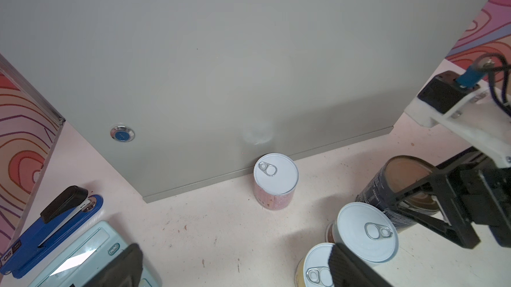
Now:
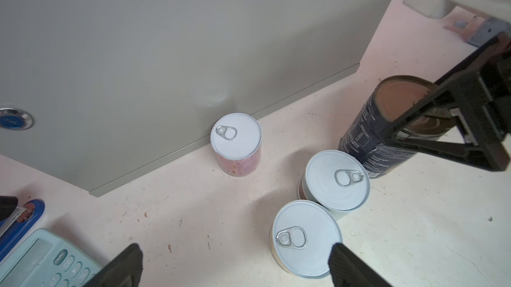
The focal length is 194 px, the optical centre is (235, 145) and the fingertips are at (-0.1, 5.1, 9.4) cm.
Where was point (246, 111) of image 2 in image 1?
[284, 152]
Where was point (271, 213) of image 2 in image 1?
[299, 250]
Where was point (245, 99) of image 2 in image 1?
[284, 143]
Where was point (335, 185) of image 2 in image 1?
[365, 236]
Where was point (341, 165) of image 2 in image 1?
[371, 219]
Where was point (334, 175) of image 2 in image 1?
[364, 226]
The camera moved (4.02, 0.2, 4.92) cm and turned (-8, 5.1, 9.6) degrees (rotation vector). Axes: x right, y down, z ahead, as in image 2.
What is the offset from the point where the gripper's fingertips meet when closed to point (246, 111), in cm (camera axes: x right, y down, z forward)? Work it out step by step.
Same point in image 1: (284, 152)
Lens distortion: small
With the camera's turn undone = (284, 152) rotated by (8, -5.1, -9.6) degrees = (265, 118)
Parallax in x = 265 - 246 = 19 px
Pixels from centre = 265 - 235 = 30 px
Depth = (focal length * move right - pixels from centre * move ahead) / parallax = (194 * 4.02 - 30 * 4.92) / 19 = (779.88 - 147.6) / 19 = 632.28 / 19 = 33.3 cm
Right of the camera: about 1.8 cm
Down from the camera: about -5.4 cm
Offset = (right, down, depth) - fingertips = (1.8, -5.4, 33.3) - (-0.1, 5.1, 9.4) = (1.9, -10.5, 23.9) cm
If I closed now, would that point be between the fingertips? no
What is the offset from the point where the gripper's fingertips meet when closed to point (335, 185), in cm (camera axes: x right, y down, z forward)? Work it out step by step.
Same point in image 1: (365, 236)
Lens distortion: small, but non-square pixels can throw off triangulation
Estimated depth: about 23.6 cm
Right of the camera: about 12.2 cm
Down from the camera: about 4.7 cm
Offset = (right, down, depth) - fingertips = (12.2, 4.7, 23.6) - (-0.1, 5.1, 9.4) = (12.3, -0.4, 14.2) cm
If I closed now, would that point be between the fingertips? no
